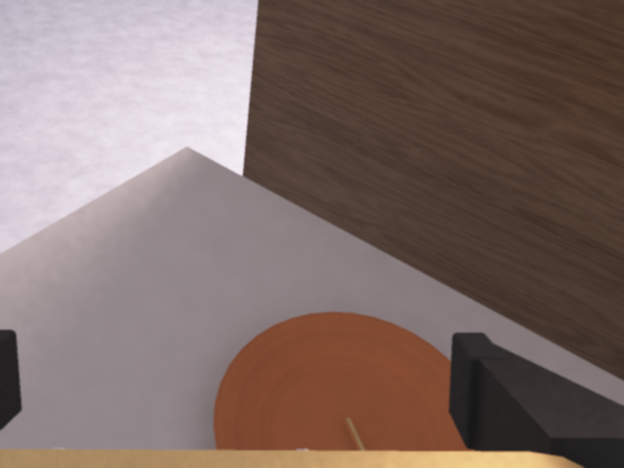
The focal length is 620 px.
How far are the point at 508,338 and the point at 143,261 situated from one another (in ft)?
1.068

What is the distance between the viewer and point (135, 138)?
187.4 cm

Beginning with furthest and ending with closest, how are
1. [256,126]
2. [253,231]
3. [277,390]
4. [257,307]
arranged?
[256,126]
[253,231]
[257,307]
[277,390]

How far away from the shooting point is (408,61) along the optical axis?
0.628 metres

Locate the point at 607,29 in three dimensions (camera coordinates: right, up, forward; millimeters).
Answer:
(245, 169, 513)

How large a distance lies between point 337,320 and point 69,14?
236.4 centimetres

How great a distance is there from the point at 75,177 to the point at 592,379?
149.5cm

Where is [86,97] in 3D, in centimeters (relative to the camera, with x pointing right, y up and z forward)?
(-73.0, 44.3, 200.8)

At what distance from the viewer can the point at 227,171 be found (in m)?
0.662

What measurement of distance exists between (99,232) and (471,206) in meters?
0.382

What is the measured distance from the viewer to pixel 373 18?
0.624 m

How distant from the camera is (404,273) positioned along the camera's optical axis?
1.911 ft

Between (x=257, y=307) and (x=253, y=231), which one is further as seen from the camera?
(x=253, y=231)

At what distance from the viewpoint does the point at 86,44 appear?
7.459ft

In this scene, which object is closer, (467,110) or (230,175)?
(467,110)

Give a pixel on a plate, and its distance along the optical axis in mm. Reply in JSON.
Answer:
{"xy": [334, 384], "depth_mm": 472}

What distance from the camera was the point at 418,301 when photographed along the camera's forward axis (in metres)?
0.558

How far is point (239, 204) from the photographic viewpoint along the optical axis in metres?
0.623
